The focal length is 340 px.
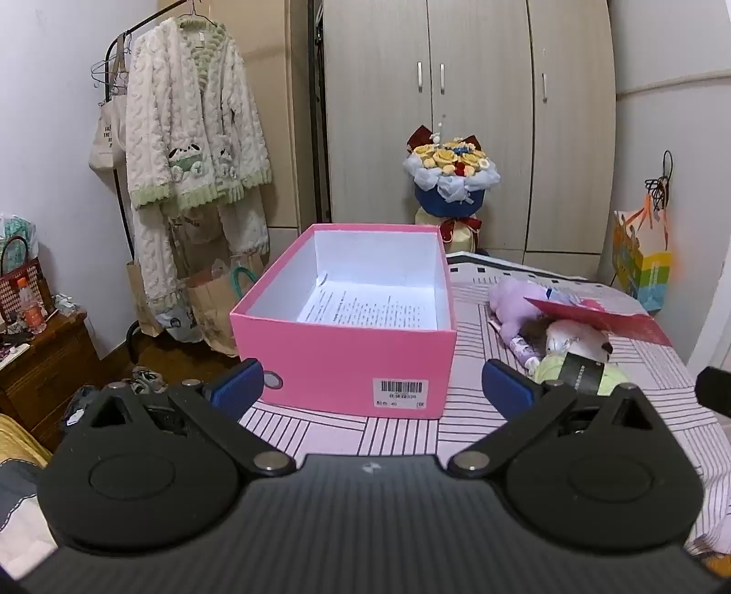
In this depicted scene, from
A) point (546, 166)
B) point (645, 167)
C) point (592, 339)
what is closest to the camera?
point (592, 339)

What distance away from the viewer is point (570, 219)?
42.64 inches

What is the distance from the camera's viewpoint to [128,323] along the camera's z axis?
1.358 meters

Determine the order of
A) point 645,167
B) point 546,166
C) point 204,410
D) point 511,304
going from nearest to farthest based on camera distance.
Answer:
point 204,410, point 511,304, point 645,167, point 546,166

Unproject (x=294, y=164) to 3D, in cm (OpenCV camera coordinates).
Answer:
(-28.8, -45.8, 125.1)

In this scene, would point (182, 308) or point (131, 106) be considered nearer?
point (131, 106)

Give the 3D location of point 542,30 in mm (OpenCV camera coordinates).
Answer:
(592, -859, 810)

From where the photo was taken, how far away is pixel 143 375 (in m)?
1.196

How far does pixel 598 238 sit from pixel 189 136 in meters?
1.469

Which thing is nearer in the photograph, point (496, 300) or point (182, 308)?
point (496, 300)

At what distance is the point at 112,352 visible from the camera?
125.7 cm

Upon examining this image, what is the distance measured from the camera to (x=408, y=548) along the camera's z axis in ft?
0.129

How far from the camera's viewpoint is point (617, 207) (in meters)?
1.010

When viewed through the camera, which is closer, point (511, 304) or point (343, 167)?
point (511, 304)

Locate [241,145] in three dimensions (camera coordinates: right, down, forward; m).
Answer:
(-0.461, -0.494, 1.101)

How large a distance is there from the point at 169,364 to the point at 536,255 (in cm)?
163.4

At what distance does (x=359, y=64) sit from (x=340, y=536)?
1195mm

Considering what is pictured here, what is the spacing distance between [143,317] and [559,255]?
1.776m

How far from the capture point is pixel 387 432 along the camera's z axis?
1.007 feet

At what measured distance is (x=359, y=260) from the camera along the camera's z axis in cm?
56.0

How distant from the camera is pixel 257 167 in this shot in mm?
1124

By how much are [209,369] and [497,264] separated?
1.255 m

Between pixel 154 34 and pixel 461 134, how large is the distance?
104.2 cm
